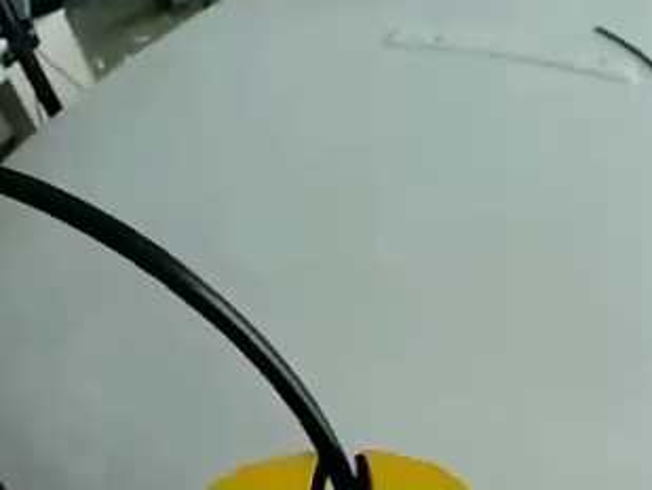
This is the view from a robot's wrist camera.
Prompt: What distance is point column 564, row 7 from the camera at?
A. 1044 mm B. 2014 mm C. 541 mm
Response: C

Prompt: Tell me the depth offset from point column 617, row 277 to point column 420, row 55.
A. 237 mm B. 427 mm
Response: A

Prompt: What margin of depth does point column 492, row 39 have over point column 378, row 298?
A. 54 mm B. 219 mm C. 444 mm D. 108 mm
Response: B

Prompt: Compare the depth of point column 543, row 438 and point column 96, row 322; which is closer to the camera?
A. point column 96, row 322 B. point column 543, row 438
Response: B

